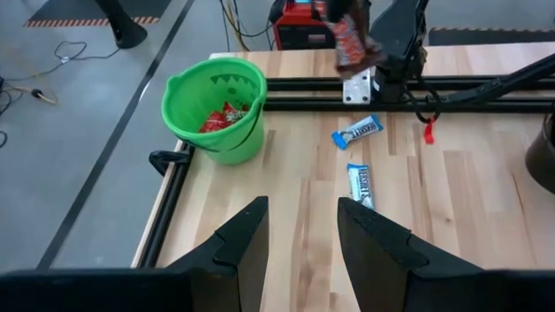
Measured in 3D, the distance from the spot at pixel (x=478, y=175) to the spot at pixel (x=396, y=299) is 47.7 cm.
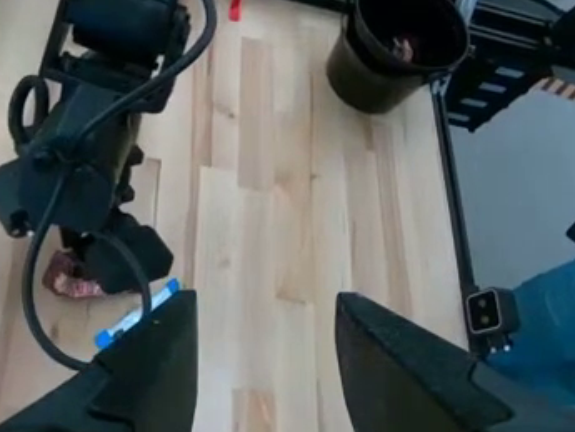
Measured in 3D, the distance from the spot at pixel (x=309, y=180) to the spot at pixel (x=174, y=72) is 32.3 cm.
